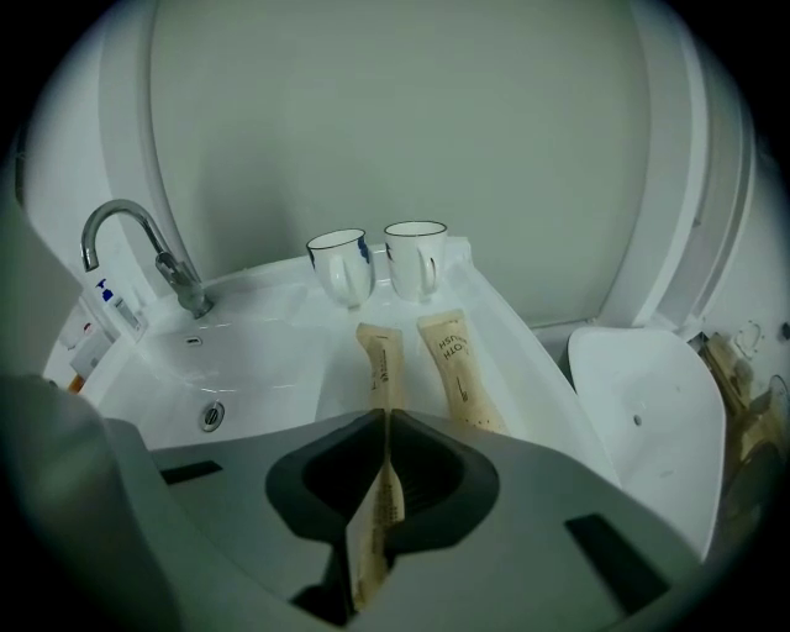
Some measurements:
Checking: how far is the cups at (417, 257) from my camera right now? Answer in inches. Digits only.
7.9
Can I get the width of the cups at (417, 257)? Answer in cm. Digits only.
6.2
